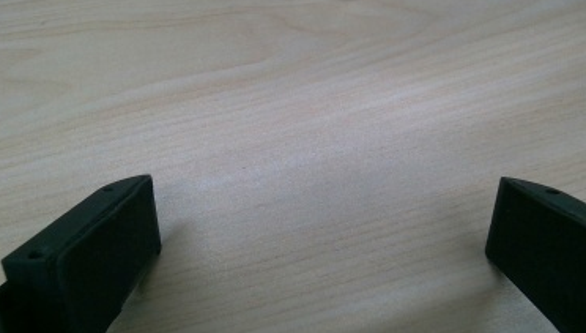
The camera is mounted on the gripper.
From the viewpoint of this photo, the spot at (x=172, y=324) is 9.0 centimeters away.
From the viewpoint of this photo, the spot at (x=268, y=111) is 11.9 centimeters away.
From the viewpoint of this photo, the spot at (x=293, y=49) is 13.2 centimeters away.
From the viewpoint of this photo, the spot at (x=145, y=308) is 9.2 centimeters away.
